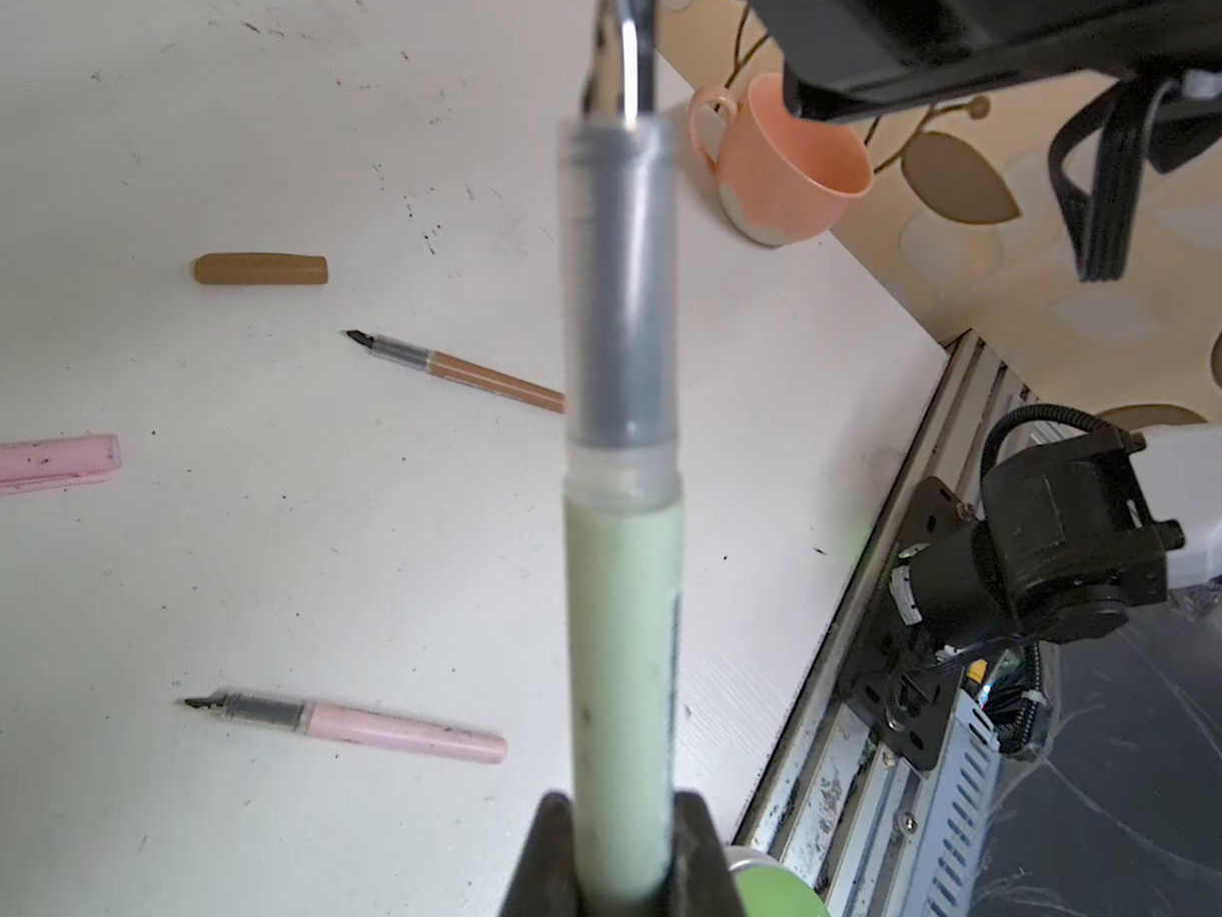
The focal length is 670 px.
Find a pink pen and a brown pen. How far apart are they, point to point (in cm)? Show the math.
Pink pen: at (350, 723), depth ≈ 26.3 cm
Brown pen: at (459, 367), depth ≈ 35.5 cm
Gap across the image ≈ 14.2 cm
Depth gap = 35.5 - 26.3 = 9.2 cm
Total distance = √(gap across the image² + depth gap²) = √(14.2² + 9.2²) = 16.9 cm
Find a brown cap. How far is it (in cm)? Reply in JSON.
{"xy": [260, 269], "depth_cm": 32.7}
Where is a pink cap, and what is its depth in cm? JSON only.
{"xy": [17, 468], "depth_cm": 24.9}
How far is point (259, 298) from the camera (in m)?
0.330
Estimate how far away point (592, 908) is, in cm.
7.4
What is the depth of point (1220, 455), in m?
0.306
